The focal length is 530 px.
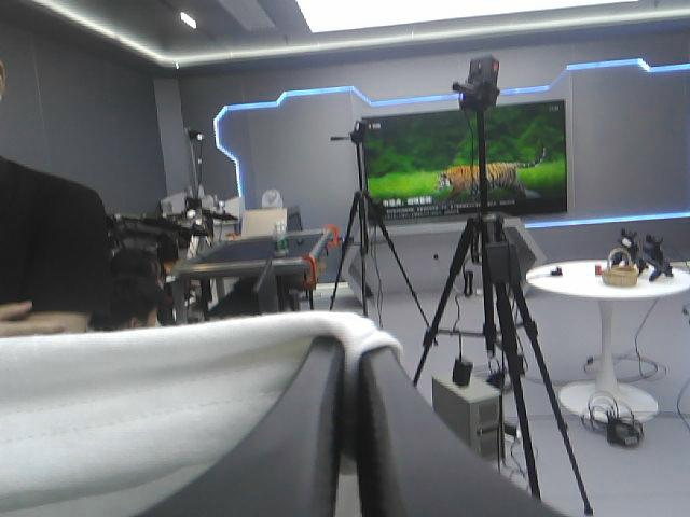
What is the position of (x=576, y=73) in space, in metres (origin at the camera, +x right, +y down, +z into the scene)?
(2.204, -1.517, 5.103)

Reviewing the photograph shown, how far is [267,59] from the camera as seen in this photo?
5.353 metres

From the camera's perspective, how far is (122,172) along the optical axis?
464.5 centimetres

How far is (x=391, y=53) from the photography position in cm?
528.3

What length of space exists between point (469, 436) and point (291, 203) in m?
3.486

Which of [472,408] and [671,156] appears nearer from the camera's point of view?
[472,408]

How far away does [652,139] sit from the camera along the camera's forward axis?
5.024 metres

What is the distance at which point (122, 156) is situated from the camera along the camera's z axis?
4.664 metres

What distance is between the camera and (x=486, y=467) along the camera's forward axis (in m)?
0.071

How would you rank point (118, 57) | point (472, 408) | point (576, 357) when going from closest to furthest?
point (472, 408) → point (576, 357) → point (118, 57)

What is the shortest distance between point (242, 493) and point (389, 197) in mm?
5242

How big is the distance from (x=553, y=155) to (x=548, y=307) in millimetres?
1557

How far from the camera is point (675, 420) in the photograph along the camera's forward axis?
2.599 m

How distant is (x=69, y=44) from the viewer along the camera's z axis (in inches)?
158.53

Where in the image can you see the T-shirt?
(129, 397)

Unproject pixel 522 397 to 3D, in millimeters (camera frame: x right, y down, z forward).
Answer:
(491, 455, 1478)

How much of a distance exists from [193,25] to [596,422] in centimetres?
415.6

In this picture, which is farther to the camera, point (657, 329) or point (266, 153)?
point (266, 153)
